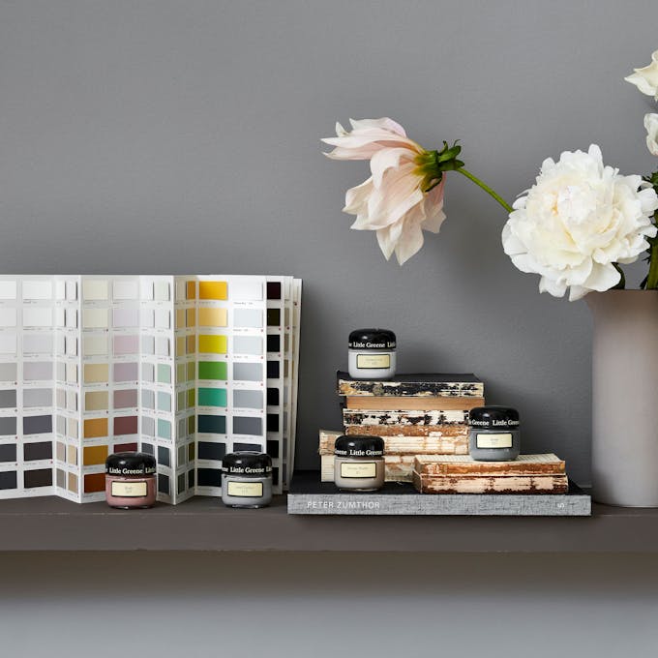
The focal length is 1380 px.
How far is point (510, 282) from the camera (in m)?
1.561
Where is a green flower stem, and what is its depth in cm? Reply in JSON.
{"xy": [486, 189], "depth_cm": 143.1}
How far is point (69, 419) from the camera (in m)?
1.437
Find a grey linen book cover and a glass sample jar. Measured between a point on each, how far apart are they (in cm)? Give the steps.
Grey linen book cover: at (430, 503), depth: about 136.7 cm
Glass sample jar: at (359, 463), depth: about 136.8 cm
Gap across the image: about 8.1 cm
Depth gap = 136.8 - 136.7 = 0.1 cm
Total distance = sqrt(gap across the image^2 + depth gap^2) = sqrt(8.1^2 + 0.1^2) = 8.1 cm
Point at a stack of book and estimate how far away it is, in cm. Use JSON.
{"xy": [404, 418], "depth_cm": 143.1}
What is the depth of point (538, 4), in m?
1.552
